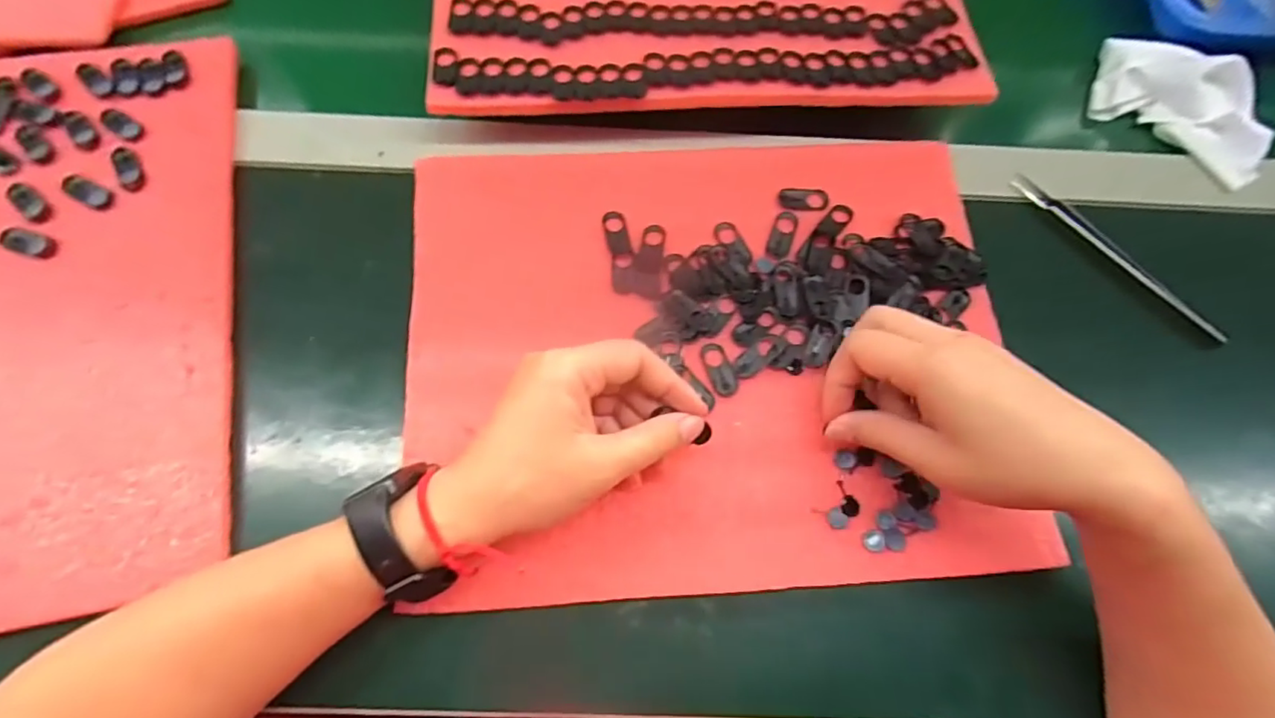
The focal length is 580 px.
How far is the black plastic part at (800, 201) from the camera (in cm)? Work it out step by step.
Endpoints: (777, 199), (829, 199)
Physical span ≈ 3.3 cm
Span in pixels = 829 - 777 = 52 px
Distance = focal length × physical span / span in pixels = 580 × 3.3 / 52 = 36.8 cm
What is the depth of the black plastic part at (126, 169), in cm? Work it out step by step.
Endpoints: (121, 147), (136, 190)
Physical span ≈ 2.8 cm
Span in pixels = √((136 - 121)² + (190 - 147)²) = 46 px
Distance = focal length × physical span / span in pixels = 580 × 2.8 / 46 = 35.3 cm
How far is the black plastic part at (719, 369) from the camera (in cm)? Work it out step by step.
Endpoints: (709, 342), (730, 396)
Physical span ≈ 3.2 cm
Span in pixels = √((730 - 709)² + (396 - 342)²) = 58 px
Distance = focal length × physical span / span in pixels = 580 × 3.2 / 58 = 32.0 cm
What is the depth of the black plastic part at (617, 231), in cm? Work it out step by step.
Endpoints: (610, 211), (621, 256)
Physical span ≈ 2.8 cm
Span in pixels = √((621 - 610)² + (256 - 211)²) = 46 px
Distance = focal length × physical span / span in pixels = 580 × 2.8 / 46 = 35.3 cm
